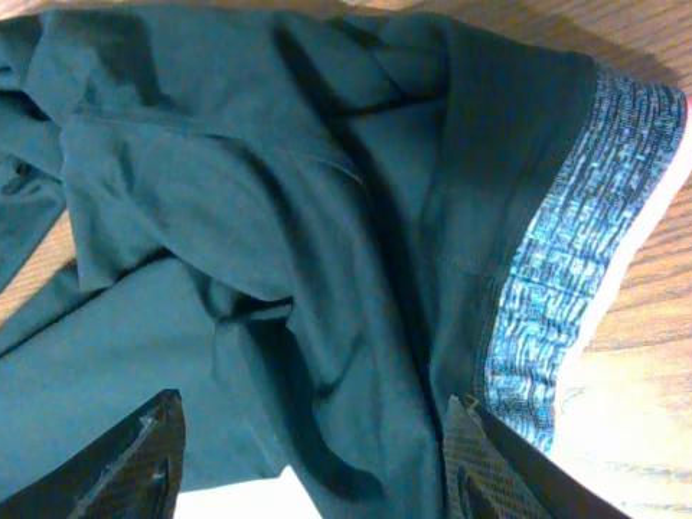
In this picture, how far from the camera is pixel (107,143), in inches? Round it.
8 in
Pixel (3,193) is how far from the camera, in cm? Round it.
26 cm
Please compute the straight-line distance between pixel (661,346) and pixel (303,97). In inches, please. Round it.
7 in
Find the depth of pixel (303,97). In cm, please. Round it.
20 cm
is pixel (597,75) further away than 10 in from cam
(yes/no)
No
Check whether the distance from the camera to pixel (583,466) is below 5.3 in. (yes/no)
No
